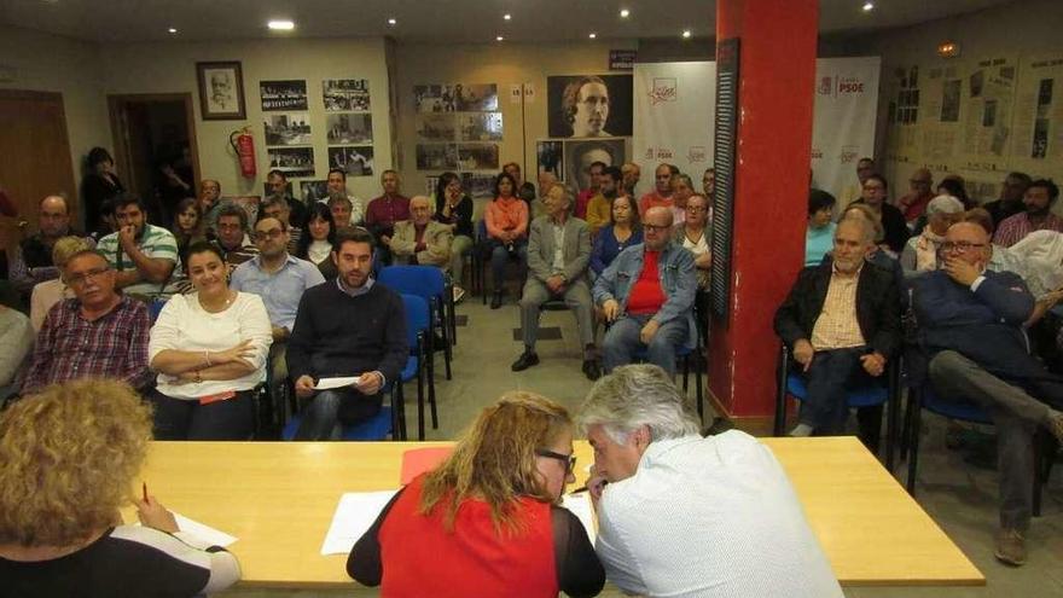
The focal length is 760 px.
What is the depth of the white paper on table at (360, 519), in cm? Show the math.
Edge pixels: (321, 554), (397, 490)
Real size ≈ 25.5 cm
Size in the image = √((397 - 321)² + (554 - 490)²) = 99 px
Depth = focal length × real size / size in the image = 760 × 25.5 / 99 = 195.8 cm
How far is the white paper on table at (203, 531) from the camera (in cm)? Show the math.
Edge pixels: (172, 515), (237, 541)
Real size ≈ 17.2 cm
Size in the image = √((237 - 172)² + (541 - 515)²) = 70 px
Depth = focal length × real size / size in the image = 760 × 17.2 / 70 = 186.7 cm
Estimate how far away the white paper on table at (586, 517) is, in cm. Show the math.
Edge pixels: (562, 496), (596, 537)
Real size ≈ 14.0 cm
Size in the image = √((596 - 562)² + (537 - 496)²) = 53 px
Depth = focal length × real size / size in the image = 760 × 14.0 / 53 = 200.8 cm
